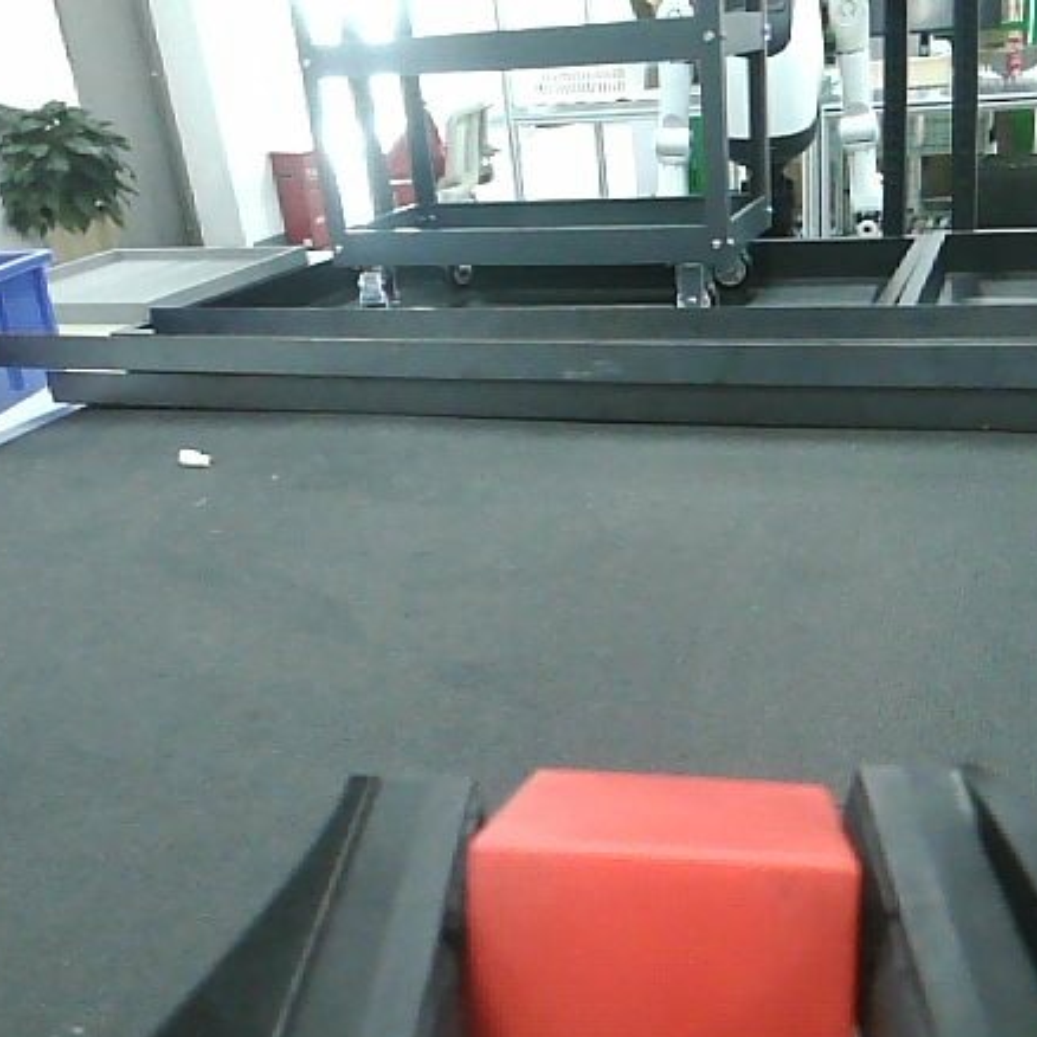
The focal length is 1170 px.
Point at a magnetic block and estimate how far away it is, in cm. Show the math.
Position in the image: (664, 922)
Endpoints: (469, 952), (855, 956)
Size in the image = √((855 - 469)² + (956 - 952)²) = 386 px
Real size ≈ 3.1 cm
Depth = focal length · real size / size in the image = 1170 · 3.1 / 386 = 9.4 cm
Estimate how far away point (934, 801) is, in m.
0.104
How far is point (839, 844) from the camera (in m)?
0.098
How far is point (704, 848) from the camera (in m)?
0.096
